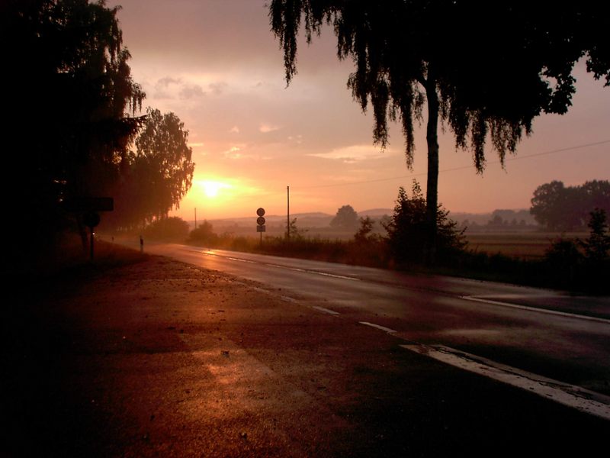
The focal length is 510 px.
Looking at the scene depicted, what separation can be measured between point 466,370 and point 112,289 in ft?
33.5

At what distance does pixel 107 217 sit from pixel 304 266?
38.6 meters

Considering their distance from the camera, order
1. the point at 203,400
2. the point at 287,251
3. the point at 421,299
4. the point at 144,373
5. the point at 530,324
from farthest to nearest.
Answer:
1. the point at 287,251
2. the point at 421,299
3. the point at 530,324
4. the point at 144,373
5. the point at 203,400

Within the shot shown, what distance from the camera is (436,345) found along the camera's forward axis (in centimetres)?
654

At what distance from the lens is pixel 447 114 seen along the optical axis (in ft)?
67.1

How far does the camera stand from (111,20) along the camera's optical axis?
29125mm

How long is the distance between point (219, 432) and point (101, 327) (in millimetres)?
4900

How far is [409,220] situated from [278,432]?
1989 centimetres

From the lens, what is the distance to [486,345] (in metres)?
6.56

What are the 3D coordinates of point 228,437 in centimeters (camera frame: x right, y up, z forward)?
(-53, -145, 355)

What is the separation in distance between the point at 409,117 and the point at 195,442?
19196mm

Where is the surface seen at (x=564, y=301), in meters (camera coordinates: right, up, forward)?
(5.48, -1.52, 10.81)

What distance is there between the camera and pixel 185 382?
4.92m

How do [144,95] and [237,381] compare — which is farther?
[144,95]

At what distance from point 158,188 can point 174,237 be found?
1727cm

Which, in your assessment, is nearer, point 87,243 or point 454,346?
point 454,346

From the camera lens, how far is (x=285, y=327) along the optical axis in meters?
7.89

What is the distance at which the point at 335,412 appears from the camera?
13.3 feet

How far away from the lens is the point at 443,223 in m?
22.3

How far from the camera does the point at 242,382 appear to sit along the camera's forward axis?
493cm

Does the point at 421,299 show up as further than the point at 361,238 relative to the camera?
No

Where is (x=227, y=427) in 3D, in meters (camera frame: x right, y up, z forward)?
(-0.57, -1.45, 3.75)

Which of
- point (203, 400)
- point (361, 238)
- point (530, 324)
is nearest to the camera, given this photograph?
point (203, 400)
